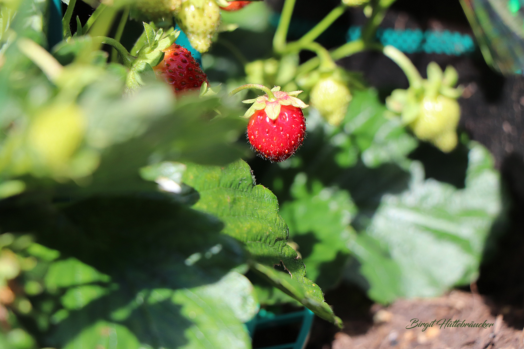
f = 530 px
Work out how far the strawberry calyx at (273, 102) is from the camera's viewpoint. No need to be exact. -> 7 inches
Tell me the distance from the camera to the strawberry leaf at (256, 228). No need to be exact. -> 6 inches
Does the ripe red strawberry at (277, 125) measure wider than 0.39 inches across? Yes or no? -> yes
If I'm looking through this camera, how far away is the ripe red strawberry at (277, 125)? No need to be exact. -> 7 inches
